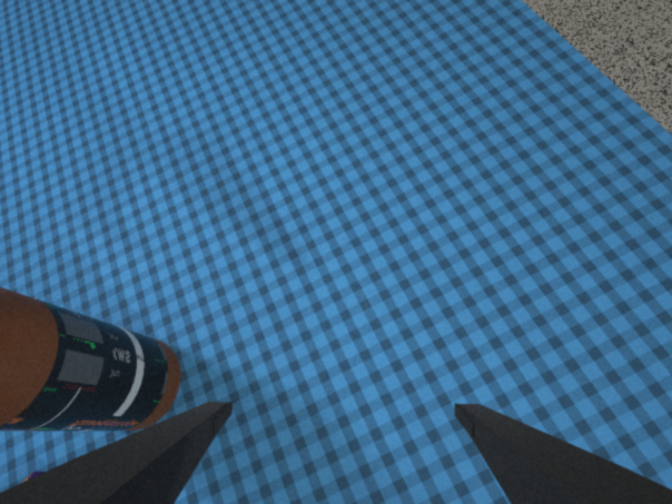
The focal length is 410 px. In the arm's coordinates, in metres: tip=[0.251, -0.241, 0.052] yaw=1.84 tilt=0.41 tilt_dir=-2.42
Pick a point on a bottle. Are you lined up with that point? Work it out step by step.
Bottle: pixel (68, 369)
Going straight down, the gripper lands at: (377, 417)
Error right in the picture: about -0.134 m
Error up in the picture: about 0.018 m
Picture right, in the arm's axes = (cos(yaw), sin(yaw)) = (cos(1.84), sin(1.84)) = (-0.266, 0.964)
Picture up, in the arm's axes = (-sin(yaw), cos(yaw)) = (-0.964, -0.266)
Move = error right * picture right + error up * picture up = -0.134 * (-0.266, 0.964) + 0.018 * (-0.964, -0.266) = (0.018, -0.134) m
Goal = tip + move = (0.251, -0.241) + (0.018, -0.134) = (0.269, -0.375) m
Distance to move = sqrt(0.018^2 + (-0.134)^2) = 0.135 m
Lined up (within 0.02 m)? 0.135 >= 0.02, so no
